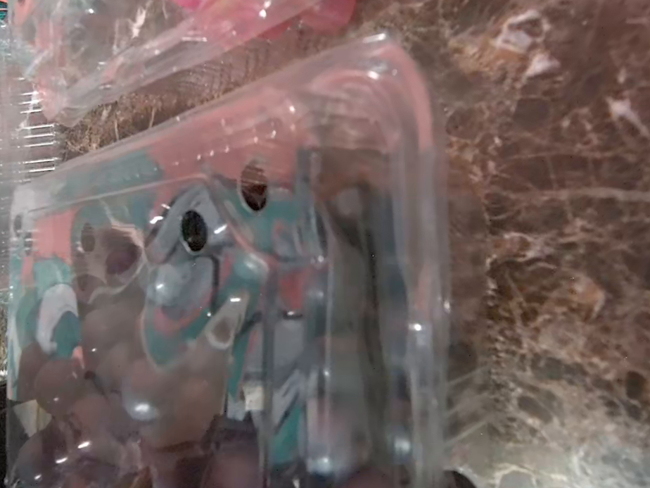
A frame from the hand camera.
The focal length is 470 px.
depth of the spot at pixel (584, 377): 12.0 cm
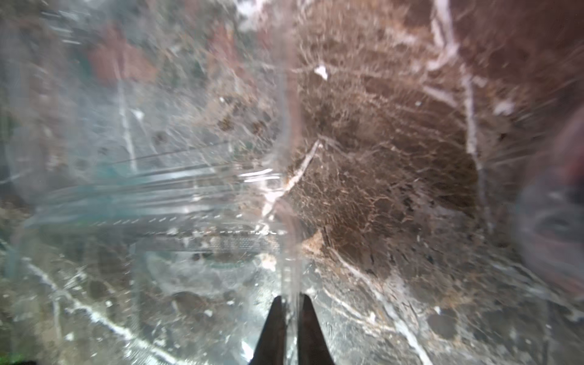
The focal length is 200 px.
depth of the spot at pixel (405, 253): 12.3 cm
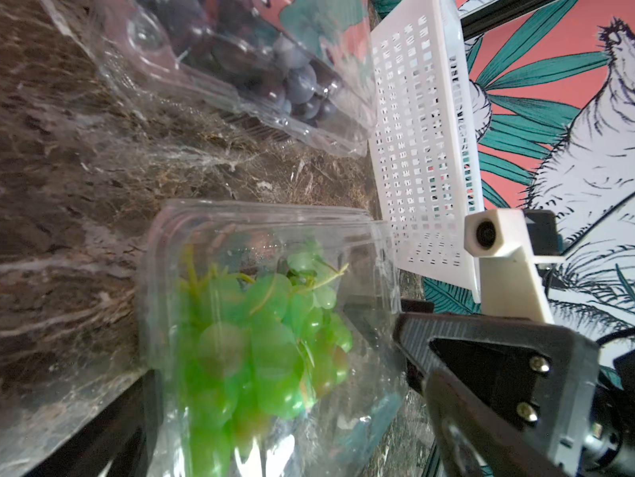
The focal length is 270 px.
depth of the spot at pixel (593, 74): 47.3 cm
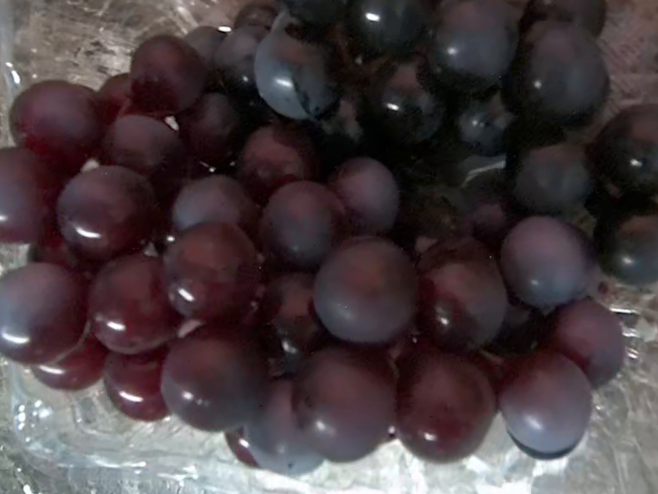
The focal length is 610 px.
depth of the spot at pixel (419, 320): 11.1 cm
